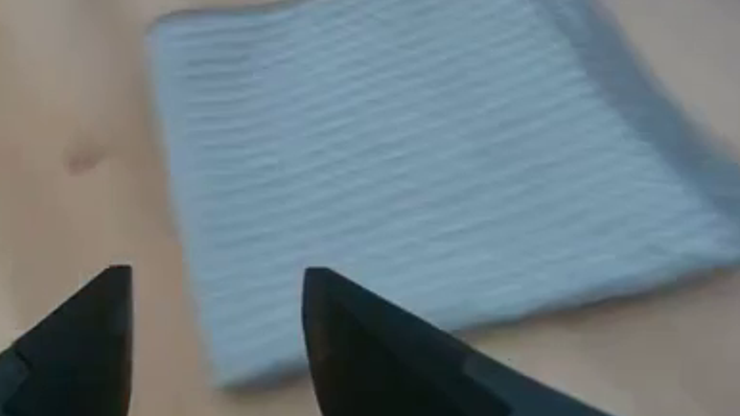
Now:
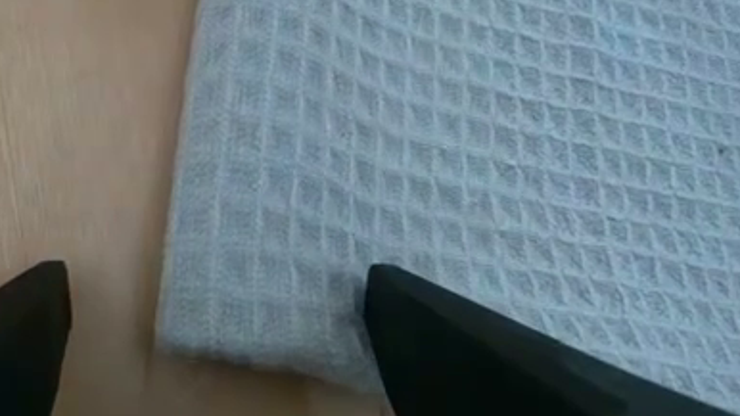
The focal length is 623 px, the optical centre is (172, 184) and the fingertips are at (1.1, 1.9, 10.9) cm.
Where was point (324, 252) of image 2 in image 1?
[277, 282]
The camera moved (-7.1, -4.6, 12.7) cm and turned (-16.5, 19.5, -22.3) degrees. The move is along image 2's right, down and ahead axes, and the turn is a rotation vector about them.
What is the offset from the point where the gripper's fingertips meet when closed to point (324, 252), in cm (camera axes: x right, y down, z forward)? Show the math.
In image 1: (277, 282)
Lens distortion: small
With the camera's turn undone = (277, 282) rotated by (16.5, -19.5, 22.3) degrees = (57, 95)
Parallax in x = 57 - 324 = -267 px
Pixels from centre = 57 - 172 = -115 px
Depth = (focal length * move right - pixels from centre * move ahead) / parallax = (623 * (-7.1) - (-115) * 12.7) / (-267) = (-4423.3 - (-1460.5)) / (-267) = -2962.8 / (-267) = 11.1 cm
Right of the camera = (x - centre x) * depth / focal length = (324 - 172) * 11.1 / 623 = 2.7 cm
Down from the camera = (y - centre y) * depth / focal length = (252 - 184) * 11.1 / 623 = 1.2 cm
From the fingertips = (right, down, depth) - fingertips = (2.7, 1.2, 11.1) - (1.1, 1.9, 10.9) = (1.6, -0.7, 0.2) cm
Between the fingers? yes
